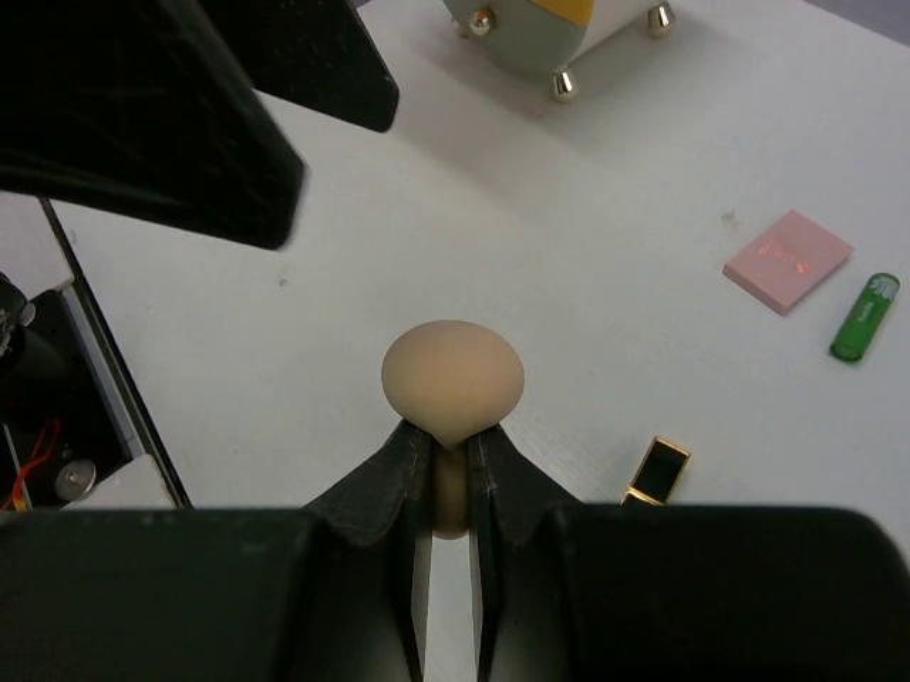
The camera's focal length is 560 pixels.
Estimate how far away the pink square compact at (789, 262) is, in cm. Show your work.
Actual size ≈ 5.2 cm
Endpoints: (763, 233), (813, 288)
Apparent size = √((813 − 763)² + (288 − 233)²) = 74 px
Distance = focal length × actual size / apparent size = 560 × 5.2 / 74 = 39.4 cm
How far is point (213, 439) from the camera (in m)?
0.397
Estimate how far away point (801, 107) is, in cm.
47.0
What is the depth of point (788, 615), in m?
0.030
